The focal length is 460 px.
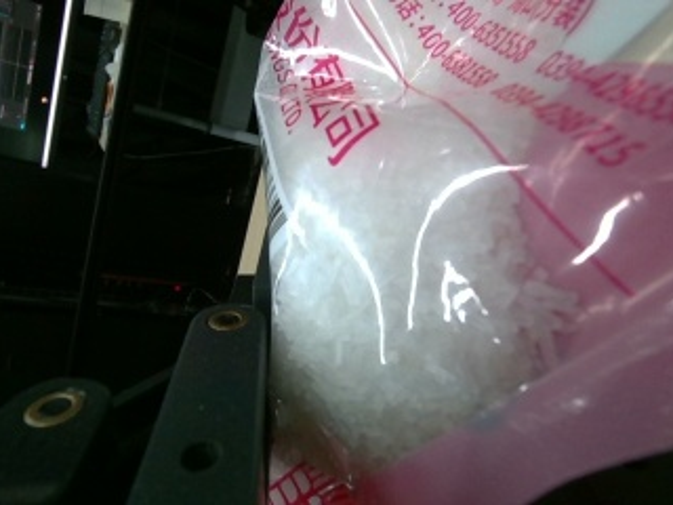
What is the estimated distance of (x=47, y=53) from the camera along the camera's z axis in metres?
1.33

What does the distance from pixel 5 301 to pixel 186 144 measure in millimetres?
812

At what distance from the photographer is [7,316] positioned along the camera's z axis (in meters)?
1.28

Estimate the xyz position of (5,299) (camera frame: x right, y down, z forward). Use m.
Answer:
(-1.044, 0.149, 1.400)

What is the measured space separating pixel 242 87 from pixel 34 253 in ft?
3.11

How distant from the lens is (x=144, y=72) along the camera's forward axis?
155.5 centimetres

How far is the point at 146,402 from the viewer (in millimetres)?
71

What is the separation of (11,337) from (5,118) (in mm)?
649

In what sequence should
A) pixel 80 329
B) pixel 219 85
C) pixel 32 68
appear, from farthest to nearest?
pixel 219 85 > pixel 32 68 > pixel 80 329

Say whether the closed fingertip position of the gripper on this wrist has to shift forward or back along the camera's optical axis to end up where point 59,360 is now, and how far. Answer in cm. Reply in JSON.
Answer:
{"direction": "forward", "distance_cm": 125.5}

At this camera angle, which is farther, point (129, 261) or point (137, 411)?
point (129, 261)

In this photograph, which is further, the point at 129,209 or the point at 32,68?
the point at 129,209

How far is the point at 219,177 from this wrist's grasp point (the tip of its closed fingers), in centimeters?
181.3

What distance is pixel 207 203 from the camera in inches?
65.69

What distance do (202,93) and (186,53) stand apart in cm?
15.3

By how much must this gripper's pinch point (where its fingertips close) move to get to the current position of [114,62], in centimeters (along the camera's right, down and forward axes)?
(-57.7, -49.1, 103.9)

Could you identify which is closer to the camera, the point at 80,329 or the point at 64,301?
the point at 80,329

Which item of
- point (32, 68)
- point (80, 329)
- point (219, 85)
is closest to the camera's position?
point (80, 329)

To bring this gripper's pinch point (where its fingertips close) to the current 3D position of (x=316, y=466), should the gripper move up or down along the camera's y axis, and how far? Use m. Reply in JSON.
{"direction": "down", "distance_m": 0.034}

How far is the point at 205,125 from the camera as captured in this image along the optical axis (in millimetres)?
1595

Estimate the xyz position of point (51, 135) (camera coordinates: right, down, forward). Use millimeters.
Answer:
(-887, -363, 1388)

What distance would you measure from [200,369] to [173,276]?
1911mm

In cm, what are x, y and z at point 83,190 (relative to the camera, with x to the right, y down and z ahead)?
(-81.3, -19.9, 143.5)

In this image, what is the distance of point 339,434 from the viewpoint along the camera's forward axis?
0.237ft

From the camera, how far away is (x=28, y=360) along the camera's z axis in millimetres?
1320

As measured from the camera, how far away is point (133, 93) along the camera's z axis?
40.34 inches
